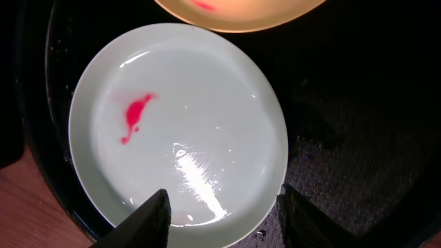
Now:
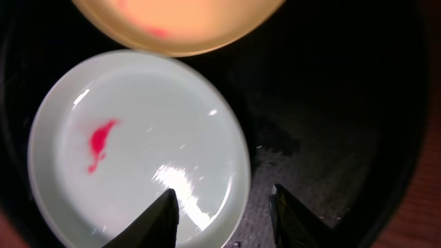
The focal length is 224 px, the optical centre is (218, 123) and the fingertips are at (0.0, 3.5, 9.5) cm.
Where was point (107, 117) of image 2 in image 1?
[145, 91]
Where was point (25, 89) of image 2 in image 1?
[70, 55]
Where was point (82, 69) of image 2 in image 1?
[128, 38]
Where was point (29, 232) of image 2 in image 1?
[64, 194]
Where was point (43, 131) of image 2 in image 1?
[82, 99]
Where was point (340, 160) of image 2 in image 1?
[387, 161]
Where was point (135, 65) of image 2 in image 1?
[180, 39]
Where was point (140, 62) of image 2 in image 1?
[186, 37]
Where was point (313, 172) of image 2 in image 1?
[354, 170]
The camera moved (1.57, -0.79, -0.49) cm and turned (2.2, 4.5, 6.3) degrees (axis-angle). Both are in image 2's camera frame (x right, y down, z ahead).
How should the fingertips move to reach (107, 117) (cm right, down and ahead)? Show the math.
Match in image 1: (145, 91)
Lens distortion: small
Without the rotation = (145, 91) rotated by (-2.2, -4.5, -6.3) degrees = (123, 108)
Shift in x = 123 - 107 = 16 px
Pixels from centre = 123 - 218 = -95 px
Depth = (focal length * move right - pixels from centre * move ahead) / shift = (224 * 1.57 - (-95) * (-0.49)) / 16 = (351.68 - 46.55) / 16 = 305.13 / 16 = 19.1 cm
Right of the camera = (x - centre x) * depth / focal length = (107 - 218) * 19.1 / 224 = -9.5 cm
Down from the camera = (y - centre y) * depth / focal length = (117 - 123) * 19.1 / 224 = -0.5 cm
From the fingertips = (right, down, depth) - fingertips = (-9.5, -0.5, 19.1) - (0.0, 3.5, 9.5) = (-9.5, -4.0, 9.6) cm
Between the fingers? no
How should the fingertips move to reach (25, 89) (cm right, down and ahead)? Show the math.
Match in image 1: (70, 55)
Lens distortion: small
Without the rotation = (70, 55) rotated by (-2.2, -4.5, -6.3) degrees = (38, 79)
Shift in x = 38 - 25 = 13 px
Pixels from centre = 38 - 218 = -180 px
Depth = (focal length * move right - pixels from centre * move ahead) / shift = (224 * 1.57 - (-180) * (-0.49)) / 13 = (351.68 - 88.2) / 13 = 263.48 / 13 = 20.3 cm
Right of the camera ~ -17.7 cm
Down from the camera ~ -3.0 cm
From the fingertips = (right, down, depth) - fingertips = (-17.7, -3.0, 20.3) - (0.0, 3.5, 9.5) = (-17.7, -6.5, 10.8) cm
Between the fingers? no
